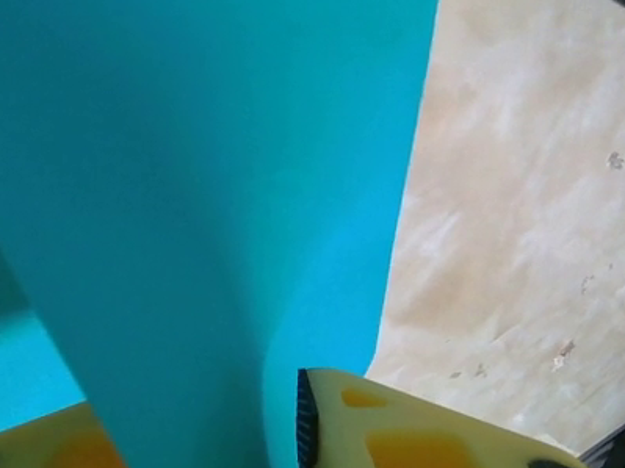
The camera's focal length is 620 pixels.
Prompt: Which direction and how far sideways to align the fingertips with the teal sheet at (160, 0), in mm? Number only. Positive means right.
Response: -14

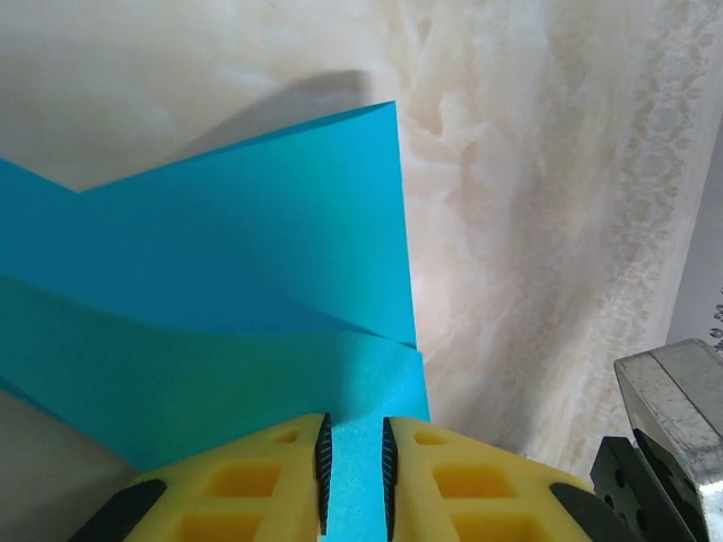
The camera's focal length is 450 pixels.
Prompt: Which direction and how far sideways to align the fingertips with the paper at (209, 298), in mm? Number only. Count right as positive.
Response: -23

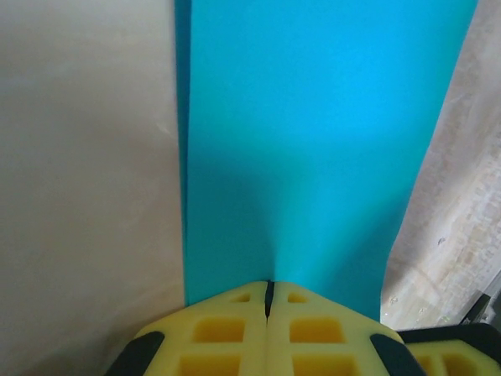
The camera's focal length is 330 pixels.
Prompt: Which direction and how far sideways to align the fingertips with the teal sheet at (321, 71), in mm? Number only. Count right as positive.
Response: 10

